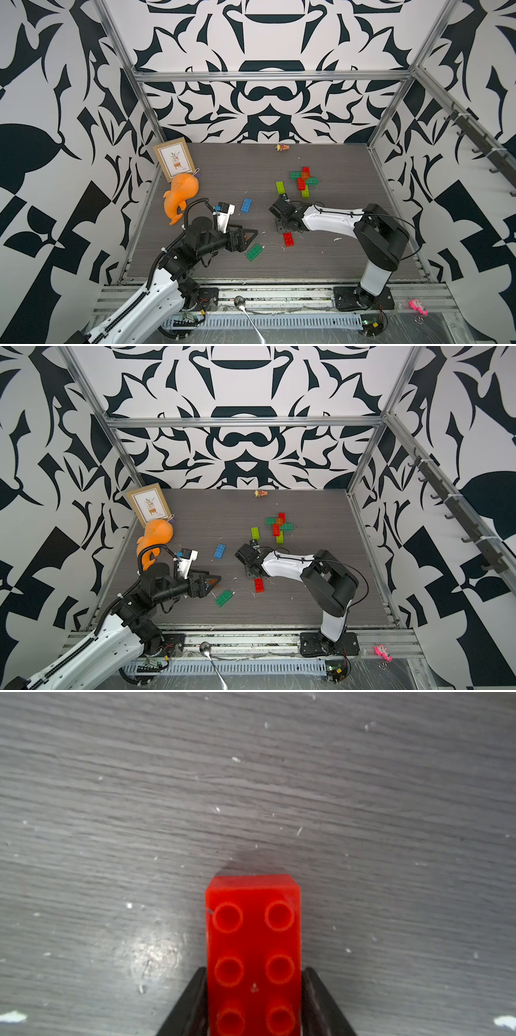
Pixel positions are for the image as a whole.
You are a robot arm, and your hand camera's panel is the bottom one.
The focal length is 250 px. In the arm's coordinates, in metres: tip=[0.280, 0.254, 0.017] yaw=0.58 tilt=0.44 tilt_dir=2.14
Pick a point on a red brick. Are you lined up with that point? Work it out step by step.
Red brick: pixel (254, 921)
Going straight down, the gripper lands at: (261, 978)
Offset right in the picture ≈ -0.003 m
Offset up in the picture ≈ 0.028 m
Picture right, in the arm's axes = (cos(yaw), sin(yaw)) = (cos(0.58), sin(0.58)) = (0.836, 0.548)
Picture up, in the arm's axes = (-sin(yaw), cos(yaw)) = (-0.548, 0.836)
Move = offset right × picture right + offset up × picture up = -0.003 × (0.836, 0.548) + 0.028 × (-0.548, 0.836) = (-0.018, 0.022) m
Goal = tip + move = (0.280, 0.254) + (-0.018, 0.022) = (0.262, 0.276) m
Length of the move = √((-0.018)² + 0.022²) = 0.028 m
Lined up (within 0.02 m)? 0.028 ≥ 0.02, so no
